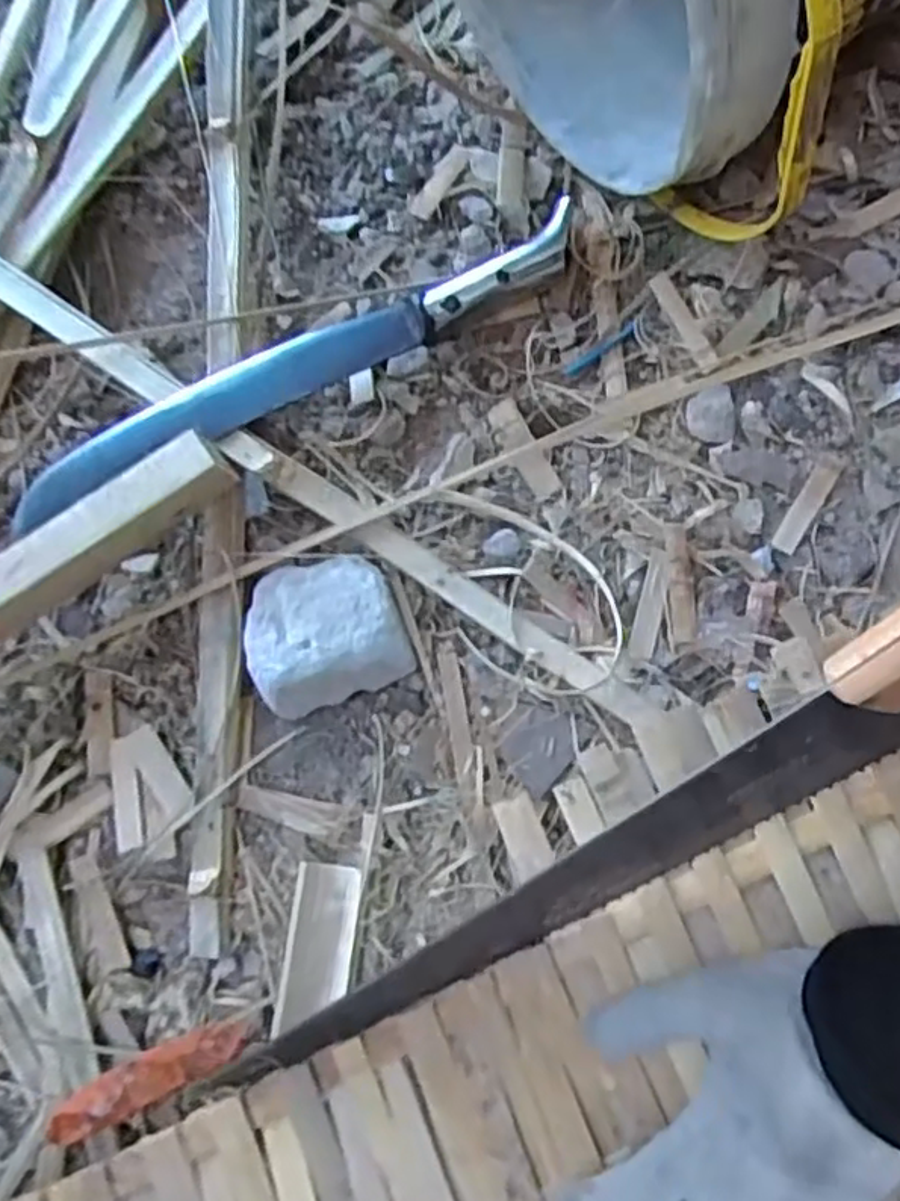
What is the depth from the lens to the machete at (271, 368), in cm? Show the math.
Edge pixels: (16, 512), (567, 235)
True size parallel to the image plane ≈ 39.6 cm
Size in the image = √((567 - 16)² + (512 - 235)²) = 617 px
Focal length ≈ 880 px
Distance = focal length · true size / size in the image = 880 · 39.6 / 617 = 56.5 cm
